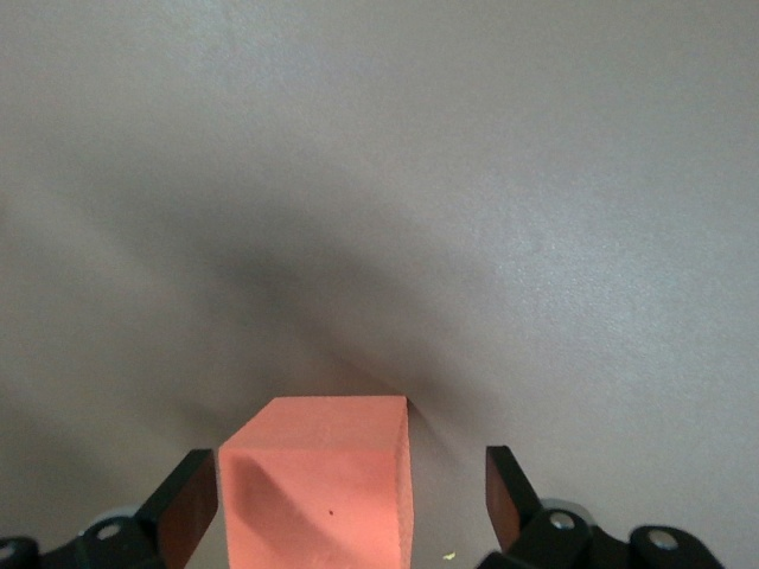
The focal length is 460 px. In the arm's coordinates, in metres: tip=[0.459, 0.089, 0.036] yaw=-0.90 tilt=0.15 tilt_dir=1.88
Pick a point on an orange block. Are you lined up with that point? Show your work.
Orange block: pixel (319, 480)
Going straight down, the gripper lands at: (352, 453)
Error right in the picture ≈ -0.007 m
Error up in the picture ≈ -0.001 m
Picture right, in the arm's axes = (cos(yaw), sin(yaw)) = (cos(-0.90), sin(-0.90)) = (0.622, -0.783)
Picture up, in the arm's axes = (-sin(yaw), cos(yaw)) = (0.783, 0.622)
Move = error right · picture right + error up · picture up = -0.007 · (0.622, -0.783) + (-0.001) · (0.783, 0.622) = (-0.005, 0.005) m
New position = tip + move = (0.459, 0.089) + (-0.005, 0.005) = (0.454, 0.094) m
Length of the move = √((-0.005)² + 0.005²) = 0.007 m
Lined up (within 0.02 m)? 0.007 < 0.02, so yes
